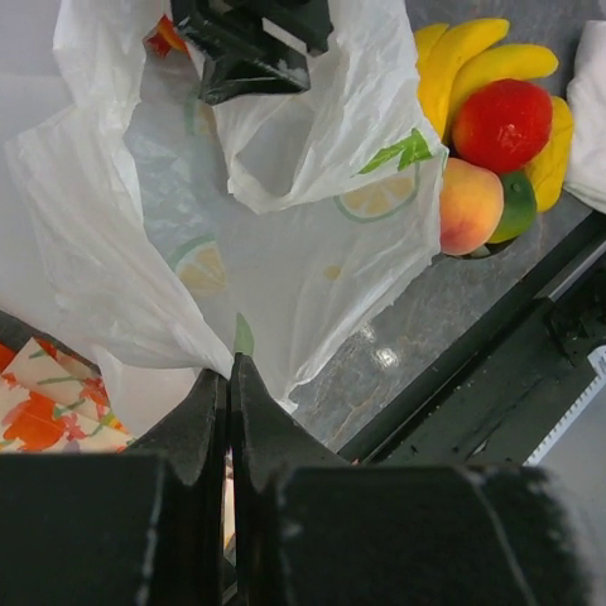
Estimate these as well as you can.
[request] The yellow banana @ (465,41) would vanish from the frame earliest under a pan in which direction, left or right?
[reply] left
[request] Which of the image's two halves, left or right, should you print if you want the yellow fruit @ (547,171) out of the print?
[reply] left
